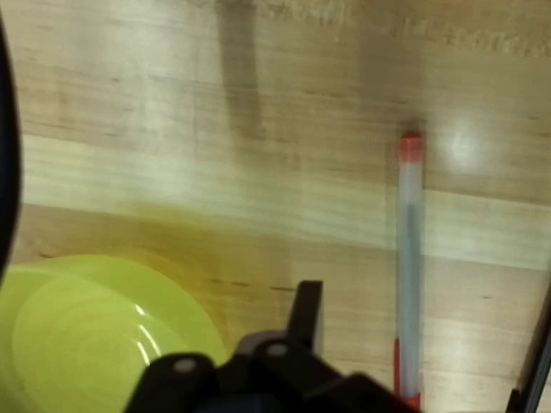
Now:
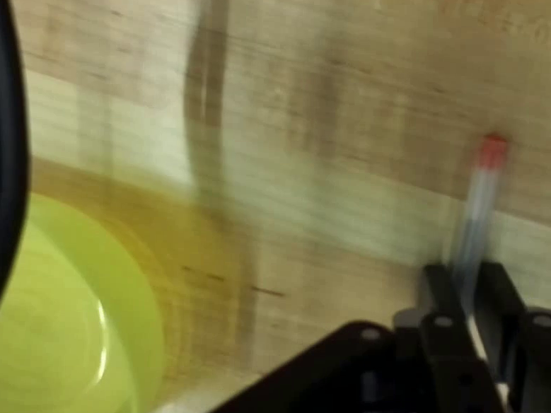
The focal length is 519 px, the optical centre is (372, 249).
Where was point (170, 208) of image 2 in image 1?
[192, 235]
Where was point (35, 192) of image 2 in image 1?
[76, 238]
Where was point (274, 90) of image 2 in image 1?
[261, 123]
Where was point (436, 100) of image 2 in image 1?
[400, 111]
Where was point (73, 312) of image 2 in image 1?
[129, 331]
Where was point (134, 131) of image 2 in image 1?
[149, 176]
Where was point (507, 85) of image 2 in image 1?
[458, 89]
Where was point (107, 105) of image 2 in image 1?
[122, 157]
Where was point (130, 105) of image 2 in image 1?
[142, 154]
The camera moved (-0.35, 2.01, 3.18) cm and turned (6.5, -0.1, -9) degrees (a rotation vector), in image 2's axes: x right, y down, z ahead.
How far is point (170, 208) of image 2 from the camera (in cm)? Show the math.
Same point in image 1: (192, 235)
Lens distortion: small
Corrected for the turn = (192, 235) rotated by (-6.5, 0.1, 9) degrees = (193, 266)
Shift in y = 266 - 208 = 58 px
Pixels from centre = 266 - 249 = 17 px
Depth = (focal length * move down - pixels from centre * move ahead) / shift = (519 * 2.01 - 17 * 3.18) / 58 = (1043.19 - 54.06) / 58 = 989.13 / 58 = 17.1 cm
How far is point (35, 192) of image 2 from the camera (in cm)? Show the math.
Same point in image 1: (76, 238)
Lens distortion: small
Corrected for the turn = (76, 238) rotated by (-6.5, 0.1, 9) degrees = (78, 251)
Shift in y = 251 - 192 = 59 px
Pixels from centre = 251 - 249 = 2 px
Depth = (focal length * move down - pixels from centre * move ahead) / shift = (519 * 2.01 - 2 * 3.18) / 59 = (1043.19 - 6.36) / 59 = 1036.83 / 59 = 17.6 cm
